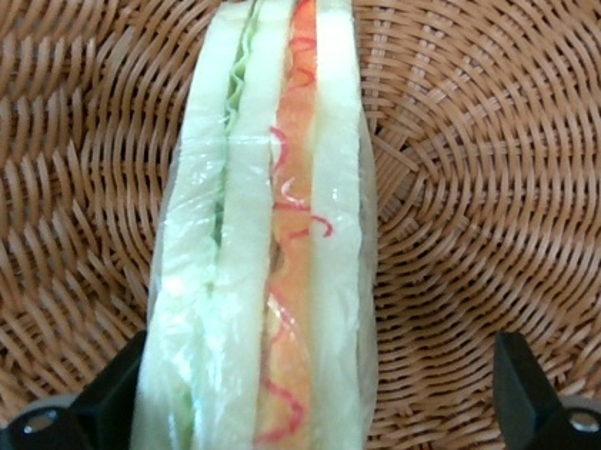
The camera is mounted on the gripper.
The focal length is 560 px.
Along the image's vertical axis, the sandwich at (273,242) is displaced from the basket at (571,99) in this direction: down.
Horizontal move in the image needed to bring the basket at (571,99) to the sandwich at (273,242): left.
toward the sandwich at (273,242), the camera-relative depth direction for the basket at (571,99): closer
